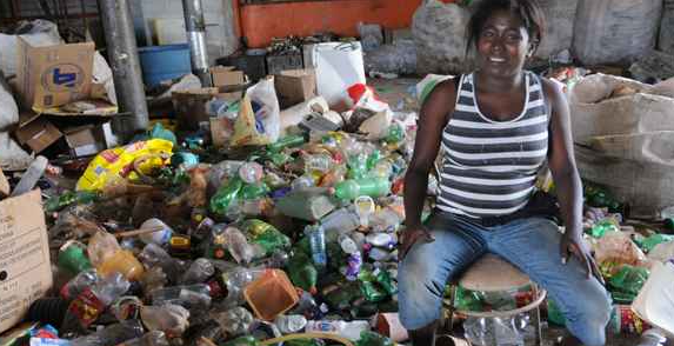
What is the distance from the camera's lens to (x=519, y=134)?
1.77 metres

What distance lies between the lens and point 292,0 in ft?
30.3

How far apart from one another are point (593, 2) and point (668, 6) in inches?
31.9

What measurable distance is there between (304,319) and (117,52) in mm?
3505

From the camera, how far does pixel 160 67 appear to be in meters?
6.76

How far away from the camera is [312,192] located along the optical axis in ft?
9.67

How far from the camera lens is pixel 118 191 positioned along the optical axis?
353cm

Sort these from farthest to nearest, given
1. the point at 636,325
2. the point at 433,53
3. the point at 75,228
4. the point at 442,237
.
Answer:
the point at 433,53, the point at 75,228, the point at 636,325, the point at 442,237

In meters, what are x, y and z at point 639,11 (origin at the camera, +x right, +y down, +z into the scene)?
(3.38, -1.81, 6.25)

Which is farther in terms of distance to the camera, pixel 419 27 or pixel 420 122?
pixel 419 27

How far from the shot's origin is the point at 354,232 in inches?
108

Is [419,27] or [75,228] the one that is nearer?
[75,228]

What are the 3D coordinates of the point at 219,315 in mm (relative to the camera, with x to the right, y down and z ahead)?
(-445, 541, 2161)

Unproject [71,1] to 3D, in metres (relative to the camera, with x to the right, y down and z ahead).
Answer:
(-3.23, -2.08, 6.93)

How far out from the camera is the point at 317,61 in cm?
503

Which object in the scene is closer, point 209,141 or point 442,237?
point 442,237

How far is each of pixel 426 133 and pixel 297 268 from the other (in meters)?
0.99

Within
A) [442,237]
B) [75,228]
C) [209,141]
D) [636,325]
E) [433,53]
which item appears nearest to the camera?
[442,237]

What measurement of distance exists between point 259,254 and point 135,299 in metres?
0.58

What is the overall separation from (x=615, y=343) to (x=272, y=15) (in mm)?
7879

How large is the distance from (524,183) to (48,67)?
367 centimetres

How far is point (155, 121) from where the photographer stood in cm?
546

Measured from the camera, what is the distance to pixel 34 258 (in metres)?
2.21
